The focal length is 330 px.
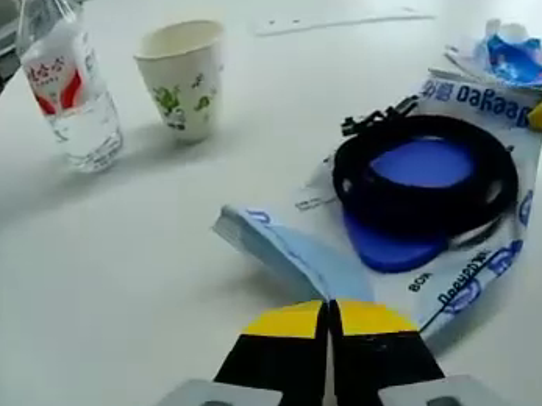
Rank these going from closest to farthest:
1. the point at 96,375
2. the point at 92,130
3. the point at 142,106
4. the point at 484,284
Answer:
the point at 484,284 → the point at 96,375 → the point at 92,130 → the point at 142,106

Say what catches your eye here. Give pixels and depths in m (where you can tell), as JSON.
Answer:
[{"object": "water bottle", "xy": [67, 74]}, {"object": "paper cup", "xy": [178, 77], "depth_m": 0.211}, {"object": "coiled black cable", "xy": [424, 186]}, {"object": "blue-printed plastic package", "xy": [449, 286], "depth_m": 0.137}, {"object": "white bench", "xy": [52, 277], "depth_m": 0.192}]

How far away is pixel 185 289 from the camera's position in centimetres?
18.3

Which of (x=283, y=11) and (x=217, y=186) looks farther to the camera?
(x=283, y=11)

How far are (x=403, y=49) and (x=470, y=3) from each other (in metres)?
0.339

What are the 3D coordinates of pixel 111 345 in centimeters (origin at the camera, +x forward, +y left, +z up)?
(16.3, 9.4, -8.4)

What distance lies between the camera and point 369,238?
161 millimetres

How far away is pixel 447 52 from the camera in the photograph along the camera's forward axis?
0.336 metres

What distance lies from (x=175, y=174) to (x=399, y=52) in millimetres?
287

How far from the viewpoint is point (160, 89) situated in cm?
22.1

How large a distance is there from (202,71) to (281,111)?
0.088 meters

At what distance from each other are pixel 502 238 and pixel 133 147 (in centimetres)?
27.9

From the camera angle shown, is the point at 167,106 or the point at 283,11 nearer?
the point at 167,106

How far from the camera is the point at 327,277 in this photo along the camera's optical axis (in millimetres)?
138

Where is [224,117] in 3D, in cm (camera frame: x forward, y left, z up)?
(28.0, 4.2, 7.3)

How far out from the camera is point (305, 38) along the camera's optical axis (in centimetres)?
37.5

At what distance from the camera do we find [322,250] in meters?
0.148

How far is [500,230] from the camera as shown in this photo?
0.144 m
